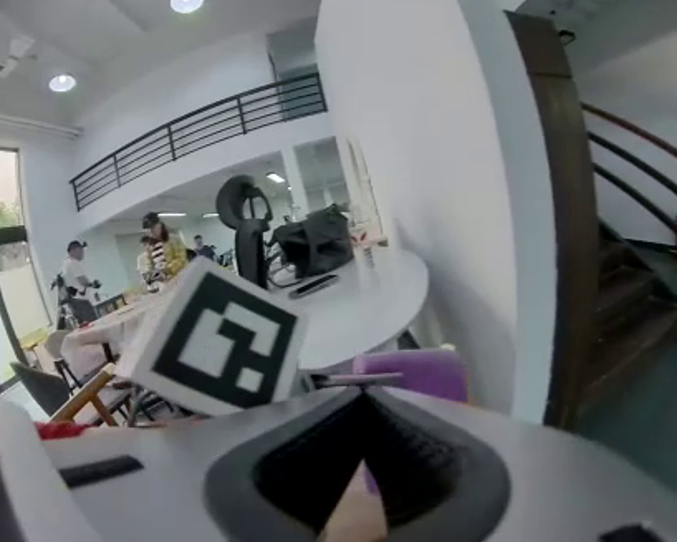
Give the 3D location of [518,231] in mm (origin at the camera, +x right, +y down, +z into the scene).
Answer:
(315, -69, 371)

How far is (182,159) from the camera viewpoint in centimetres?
402.0

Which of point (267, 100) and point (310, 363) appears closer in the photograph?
point (310, 363)

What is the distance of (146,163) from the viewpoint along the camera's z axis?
157.79 inches

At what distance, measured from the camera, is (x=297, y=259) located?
965 mm

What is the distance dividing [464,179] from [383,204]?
1013 millimetres

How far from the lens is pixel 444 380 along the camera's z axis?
21.8 centimetres

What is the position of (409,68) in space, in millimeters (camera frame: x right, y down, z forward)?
(188, -570, 568)

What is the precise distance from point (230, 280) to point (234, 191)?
66.3 cm

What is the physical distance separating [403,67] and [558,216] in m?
0.607

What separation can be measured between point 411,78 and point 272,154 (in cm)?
406.7

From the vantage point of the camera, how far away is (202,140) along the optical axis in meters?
3.980

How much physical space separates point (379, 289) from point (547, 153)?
1.520ft

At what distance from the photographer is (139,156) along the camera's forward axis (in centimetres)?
397.4

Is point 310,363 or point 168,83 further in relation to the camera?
point 168,83

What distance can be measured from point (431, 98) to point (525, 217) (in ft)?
1.247

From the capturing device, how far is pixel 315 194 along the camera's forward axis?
5638mm

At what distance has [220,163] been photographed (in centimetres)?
402.7

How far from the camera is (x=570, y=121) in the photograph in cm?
31.8

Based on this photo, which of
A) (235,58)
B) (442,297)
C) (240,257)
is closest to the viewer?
(240,257)

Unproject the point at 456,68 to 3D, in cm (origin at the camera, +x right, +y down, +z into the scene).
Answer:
(22.1, -39.6, 37.3)

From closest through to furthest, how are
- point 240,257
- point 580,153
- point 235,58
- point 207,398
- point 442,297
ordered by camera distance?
point 207,398 < point 580,153 < point 240,257 < point 442,297 < point 235,58

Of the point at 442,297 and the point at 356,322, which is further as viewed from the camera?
the point at 442,297
